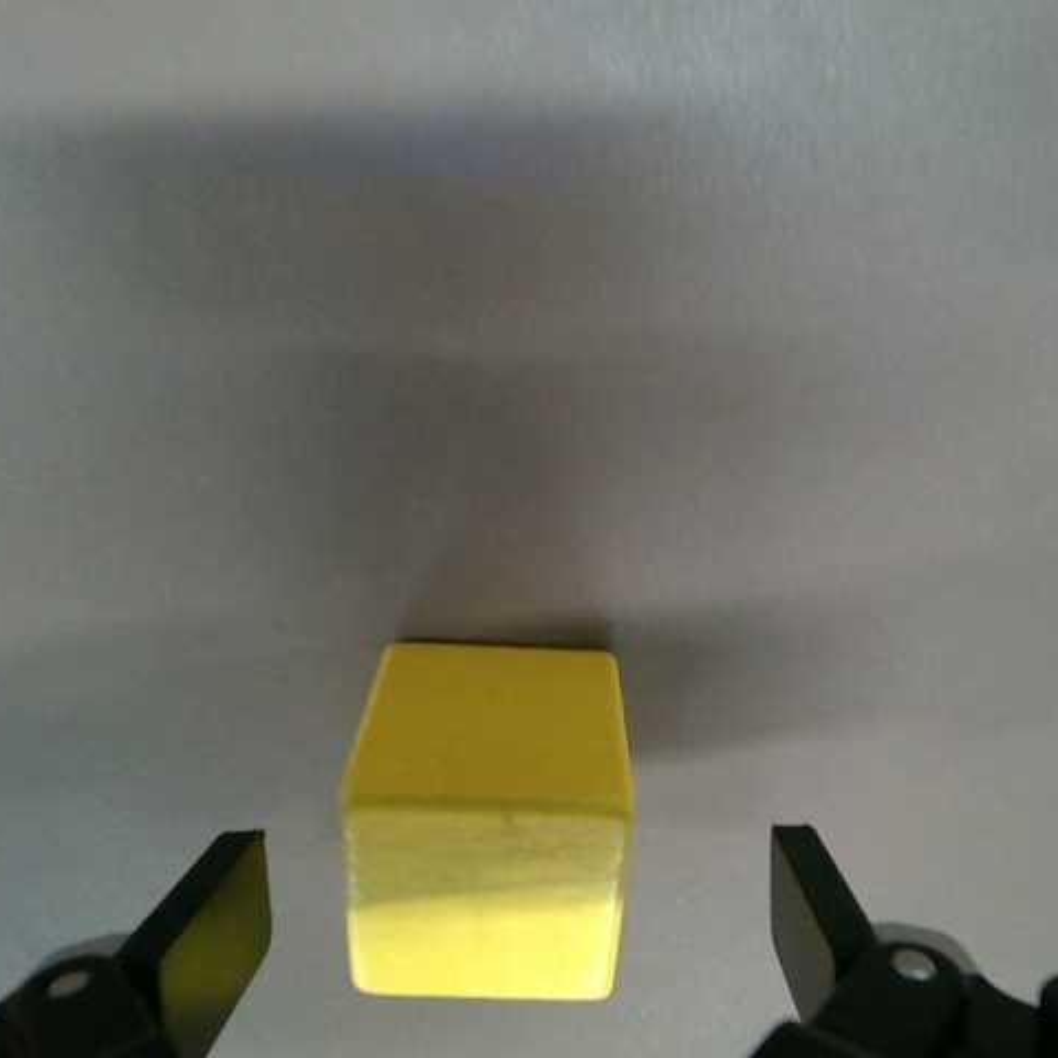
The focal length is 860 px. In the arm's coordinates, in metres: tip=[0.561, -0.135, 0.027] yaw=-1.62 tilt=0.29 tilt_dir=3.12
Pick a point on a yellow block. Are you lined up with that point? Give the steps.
Yellow block: at (490, 821)
Spot straight below the gripper: (519, 842)
Gap right in the image ≈ -0.004 m
Gap up in the image ≈ 0.019 m
Image right, in the arm's axes = (cos(yaw), sin(yaw)) = (cos(-1.62), sin(-1.62)) = (-0.049, -0.999)
Image up, in the arm's axes = (-sin(yaw), cos(yaw)) = (0.999, -0.049)
Move = gap right × image right + gap up × image up = -0.004 × (-0.049, -0.999) + 0.019 × (0.999, -0.049) = (0.019, 0.003) m
New position = tip + move = (0.561, -0.135) + (0.019, 0.003) = (0.580, -0.132) m
Distance to move = √(0.019² + 0.003²) = 0.019 m
Lined up (within 0.02 m)? 0.019 < 0.02, so yes
